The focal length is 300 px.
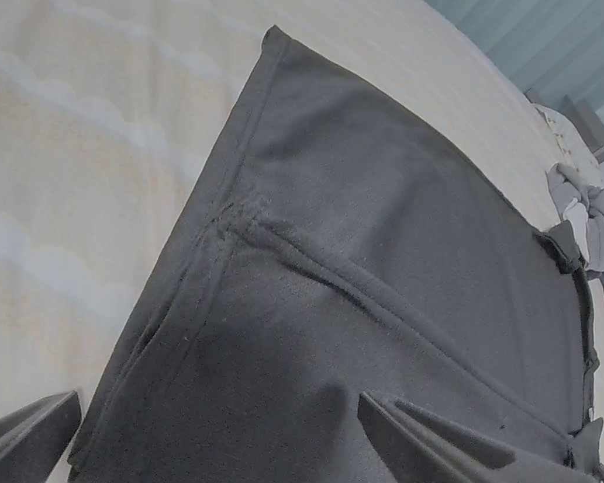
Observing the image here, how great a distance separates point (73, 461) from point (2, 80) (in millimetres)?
179

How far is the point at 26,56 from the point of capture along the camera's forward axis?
0.346 ft

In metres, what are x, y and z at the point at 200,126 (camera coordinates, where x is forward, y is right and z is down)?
(0.148, -0.051, -0.061)

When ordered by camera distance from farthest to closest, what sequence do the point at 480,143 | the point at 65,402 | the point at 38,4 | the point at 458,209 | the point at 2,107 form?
the point at 480,143, the point at 458,209, the point at 38,4, the point at 2,107, the point at 65,402

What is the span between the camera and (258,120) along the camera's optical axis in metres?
0.164

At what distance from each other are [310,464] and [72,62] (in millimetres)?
230

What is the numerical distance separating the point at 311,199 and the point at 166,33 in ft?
0.493

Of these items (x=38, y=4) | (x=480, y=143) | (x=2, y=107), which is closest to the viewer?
(x=2, y=107)

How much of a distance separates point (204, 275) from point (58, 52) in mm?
156

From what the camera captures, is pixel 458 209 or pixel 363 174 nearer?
pixel 363 174

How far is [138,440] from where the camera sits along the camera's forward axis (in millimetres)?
76

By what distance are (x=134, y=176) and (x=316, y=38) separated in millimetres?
240

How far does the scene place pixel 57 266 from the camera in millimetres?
86

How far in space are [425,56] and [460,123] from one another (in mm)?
158

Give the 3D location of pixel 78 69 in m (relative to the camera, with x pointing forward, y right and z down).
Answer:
(0.121, -0.114, -0.097)

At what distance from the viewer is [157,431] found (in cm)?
8.1

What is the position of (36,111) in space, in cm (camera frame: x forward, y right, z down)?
(10.0, -12.0, -6.5)

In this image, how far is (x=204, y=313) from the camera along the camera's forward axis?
0.105 m

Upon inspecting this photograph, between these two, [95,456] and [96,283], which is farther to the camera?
[96,283]

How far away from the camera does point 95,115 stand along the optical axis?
0.384ft

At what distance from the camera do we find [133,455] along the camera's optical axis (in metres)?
0.074

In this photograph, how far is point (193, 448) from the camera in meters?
0.084

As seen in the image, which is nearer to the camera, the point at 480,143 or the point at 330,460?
the point at 330,460
